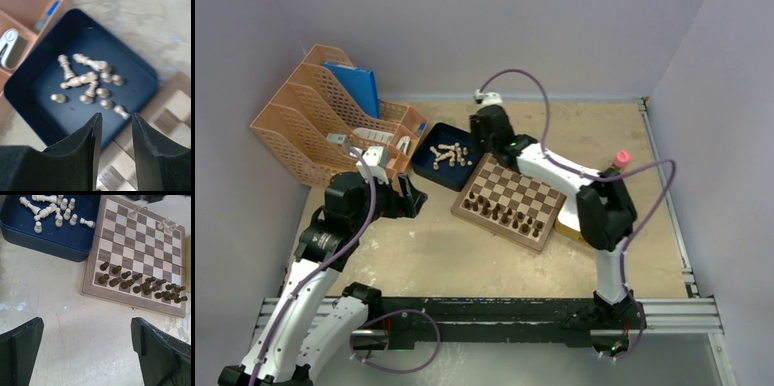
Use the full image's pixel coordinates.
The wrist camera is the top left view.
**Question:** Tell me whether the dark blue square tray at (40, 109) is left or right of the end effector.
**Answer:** left

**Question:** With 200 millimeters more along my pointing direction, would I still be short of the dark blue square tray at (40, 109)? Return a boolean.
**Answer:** false

